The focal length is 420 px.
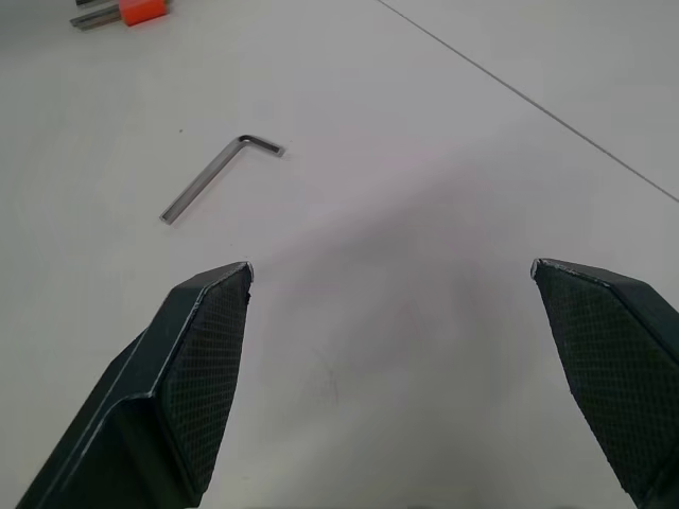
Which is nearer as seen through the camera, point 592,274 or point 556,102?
point 592,274

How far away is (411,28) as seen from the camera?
0.952ft

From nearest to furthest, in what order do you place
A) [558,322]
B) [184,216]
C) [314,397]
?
[558,322] < [314,397] < [184,216]

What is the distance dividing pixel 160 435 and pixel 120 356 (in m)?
0.013

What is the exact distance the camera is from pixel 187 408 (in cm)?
6.5

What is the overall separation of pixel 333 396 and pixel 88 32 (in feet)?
0.932

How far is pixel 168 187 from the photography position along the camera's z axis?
20.8cm

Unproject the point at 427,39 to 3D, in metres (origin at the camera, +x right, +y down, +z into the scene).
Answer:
(0.062, -0.144, 0.283)

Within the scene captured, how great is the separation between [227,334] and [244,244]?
109mm

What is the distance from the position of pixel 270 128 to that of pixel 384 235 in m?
0.094

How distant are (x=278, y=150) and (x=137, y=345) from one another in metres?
0.172

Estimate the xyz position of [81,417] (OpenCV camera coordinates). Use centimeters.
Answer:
(-3.4, 2.2, 5.5)

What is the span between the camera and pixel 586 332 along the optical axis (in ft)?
0.267

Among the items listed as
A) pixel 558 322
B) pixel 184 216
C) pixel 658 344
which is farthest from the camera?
pixel 184 216

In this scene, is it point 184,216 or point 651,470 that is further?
point 184,216

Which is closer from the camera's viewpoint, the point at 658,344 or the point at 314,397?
the point at 658,344

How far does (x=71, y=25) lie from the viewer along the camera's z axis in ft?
0.905

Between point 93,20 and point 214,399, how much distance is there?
308 mm

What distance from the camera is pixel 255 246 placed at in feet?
0.621

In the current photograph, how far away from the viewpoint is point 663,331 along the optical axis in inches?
2.53

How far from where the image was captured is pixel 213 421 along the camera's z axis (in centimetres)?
7.5

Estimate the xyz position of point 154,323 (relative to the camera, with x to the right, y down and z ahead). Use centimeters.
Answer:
(-3.0, 1.2, 6.9)

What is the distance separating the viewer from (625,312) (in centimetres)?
7.0
